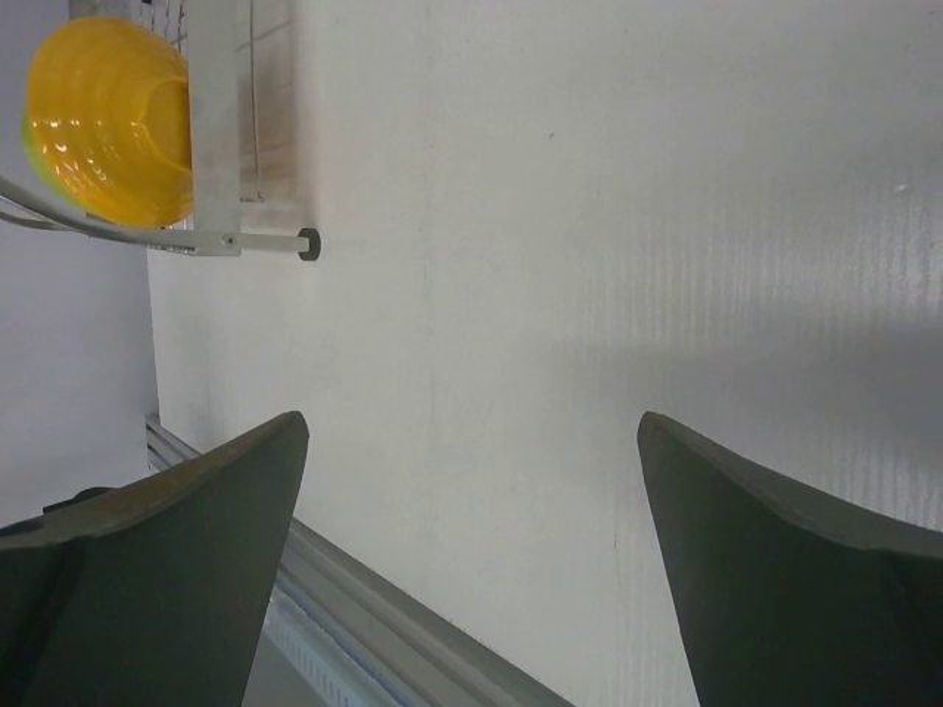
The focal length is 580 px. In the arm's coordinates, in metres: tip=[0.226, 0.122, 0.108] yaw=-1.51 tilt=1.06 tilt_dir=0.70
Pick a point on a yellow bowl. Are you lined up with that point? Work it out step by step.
Yellow bowl: pixel (106, 81)
Spot straight below the gripper: (663, 388)
Gap right in the image ~ -0.282 m
Gap up in the image ~ 0.158 m
Image right, in the arm's axes = (cos(yaw), sin(yaw)) = (cos(-1.51), sin(-1.51)) = (0.061, -0.998)
Image up, in the arm's axes = (-sin(yaw), cos(yaw)) = (0.998, 0.061)
Move = gap right * image right + gap up * image up = -0.282 * (0.061, -0.998) + 0.158 * (0.998, 0.061) = (0.140, 0.291) m
Target = tip + move = (0.226, 0.122) + (0.140, 0.291) = (0.366, 0.413) m
Length of the move = sqrt(0.140**2 + 0.291**2) = 0.323 m
Lined up (within 0.02 m)? 0.323 >= 0.02, so no
